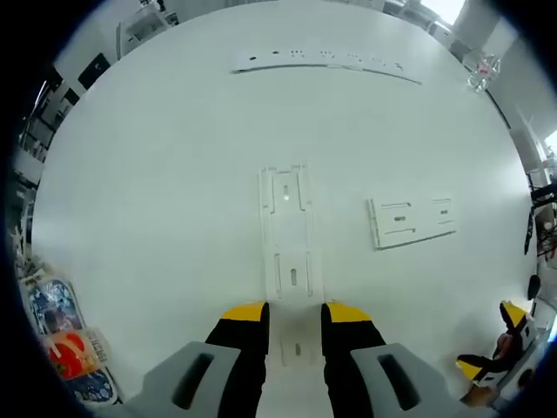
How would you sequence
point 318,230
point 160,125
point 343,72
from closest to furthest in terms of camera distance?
point 318,230 → point 160,125 → point 343,72

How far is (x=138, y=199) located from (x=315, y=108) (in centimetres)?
20.0

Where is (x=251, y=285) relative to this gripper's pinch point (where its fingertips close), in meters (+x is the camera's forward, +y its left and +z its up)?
(0.000, 0.027, 0.000)

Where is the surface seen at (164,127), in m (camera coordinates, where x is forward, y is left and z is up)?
(0.156, 0.145, 0.101)

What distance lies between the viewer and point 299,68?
0.178 metres

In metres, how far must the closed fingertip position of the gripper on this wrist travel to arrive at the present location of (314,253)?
0.030

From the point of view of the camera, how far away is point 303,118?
15.6cm

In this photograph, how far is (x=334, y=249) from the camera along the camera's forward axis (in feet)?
0.422

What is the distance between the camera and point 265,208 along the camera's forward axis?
0.444 feet

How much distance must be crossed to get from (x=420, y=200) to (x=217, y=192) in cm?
17.9

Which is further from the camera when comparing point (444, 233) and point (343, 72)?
point (343, 72)

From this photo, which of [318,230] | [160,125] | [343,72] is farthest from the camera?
[343,72]

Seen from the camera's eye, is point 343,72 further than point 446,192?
Yes

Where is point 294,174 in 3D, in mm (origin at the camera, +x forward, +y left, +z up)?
(143, -2, 32)

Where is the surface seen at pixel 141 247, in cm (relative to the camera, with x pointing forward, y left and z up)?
(12.8, 14.0, -3.0)

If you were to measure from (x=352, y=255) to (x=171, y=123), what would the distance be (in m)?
0.228

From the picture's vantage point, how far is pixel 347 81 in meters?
0.175

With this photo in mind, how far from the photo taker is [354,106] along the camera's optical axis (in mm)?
162

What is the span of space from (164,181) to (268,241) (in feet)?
0.382

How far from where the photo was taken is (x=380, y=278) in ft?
0.409

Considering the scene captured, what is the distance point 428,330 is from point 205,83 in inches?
14.63

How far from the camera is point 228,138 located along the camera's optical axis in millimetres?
150

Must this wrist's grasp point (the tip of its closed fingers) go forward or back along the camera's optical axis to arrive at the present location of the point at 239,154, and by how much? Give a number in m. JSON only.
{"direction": "forward", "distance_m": 0.022}

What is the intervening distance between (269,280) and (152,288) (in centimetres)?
11.0

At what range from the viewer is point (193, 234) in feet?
0.431

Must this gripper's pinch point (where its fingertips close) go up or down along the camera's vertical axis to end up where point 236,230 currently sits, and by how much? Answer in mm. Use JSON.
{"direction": "up", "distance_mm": 39}
